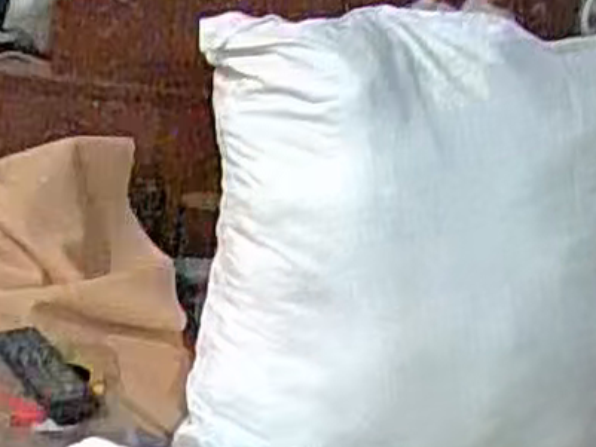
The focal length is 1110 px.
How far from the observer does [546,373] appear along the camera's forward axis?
1222 millimetres

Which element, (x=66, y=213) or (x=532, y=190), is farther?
(x=66, y=213)

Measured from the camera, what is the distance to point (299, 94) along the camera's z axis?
3.676 ft

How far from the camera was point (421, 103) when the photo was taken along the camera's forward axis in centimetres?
112.3

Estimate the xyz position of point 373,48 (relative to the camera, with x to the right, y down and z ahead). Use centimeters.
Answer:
(7.7, -17.7, 111.7)

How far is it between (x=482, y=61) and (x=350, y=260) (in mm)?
252

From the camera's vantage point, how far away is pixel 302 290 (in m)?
1.173

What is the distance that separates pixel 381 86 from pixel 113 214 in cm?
38.0

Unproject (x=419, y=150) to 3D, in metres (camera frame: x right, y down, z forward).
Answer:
(0.123, -0.074, 1.132)

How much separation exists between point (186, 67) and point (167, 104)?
0.279 ft

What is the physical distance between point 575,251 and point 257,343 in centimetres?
35.2

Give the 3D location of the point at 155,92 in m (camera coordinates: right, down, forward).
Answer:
(-0.185, -0.169, 1.424)

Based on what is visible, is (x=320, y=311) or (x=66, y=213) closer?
(x=320, y=311)

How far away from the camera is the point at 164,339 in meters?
1.255

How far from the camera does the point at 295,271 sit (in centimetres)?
117.0

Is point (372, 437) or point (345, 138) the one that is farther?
point (372, 437)

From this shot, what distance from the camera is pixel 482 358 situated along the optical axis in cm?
119.8

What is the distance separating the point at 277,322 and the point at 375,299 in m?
0.112

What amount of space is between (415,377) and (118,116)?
55.0 centimetres

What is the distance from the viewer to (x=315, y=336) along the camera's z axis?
3.899ft

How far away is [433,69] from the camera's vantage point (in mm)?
1138
